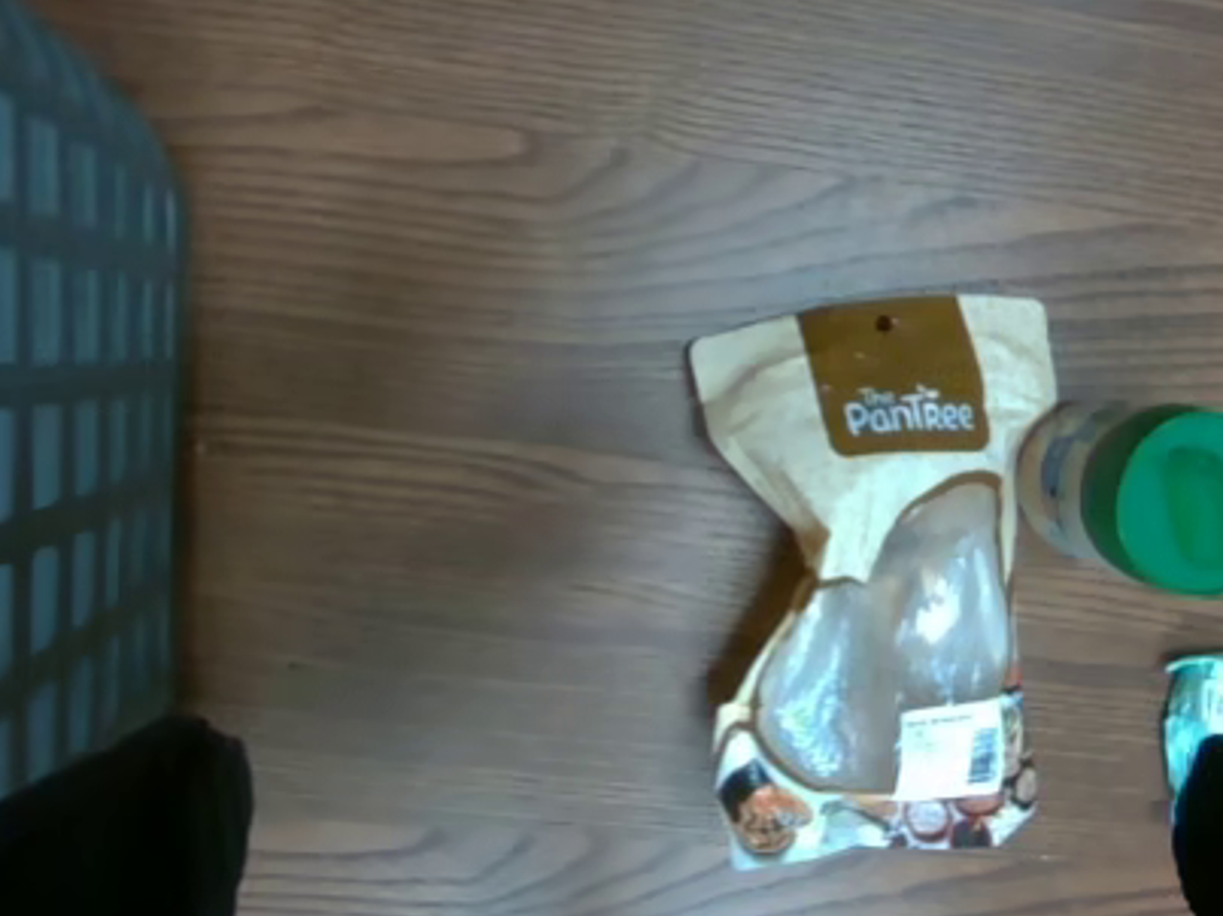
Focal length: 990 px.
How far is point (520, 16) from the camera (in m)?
0.388
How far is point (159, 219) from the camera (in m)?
0.331
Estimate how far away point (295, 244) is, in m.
0.385
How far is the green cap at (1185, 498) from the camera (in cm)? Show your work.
Actual span ≈ 6.5 cm
Edge pixels: (1185, 407), (1185, 592)
Span in pixels = 592 − 407 = 185 px
Distance from the camera = focal length × actual span ÷ span in pixels = 990 × 6.5 ÷ 185 = 34.8 cm
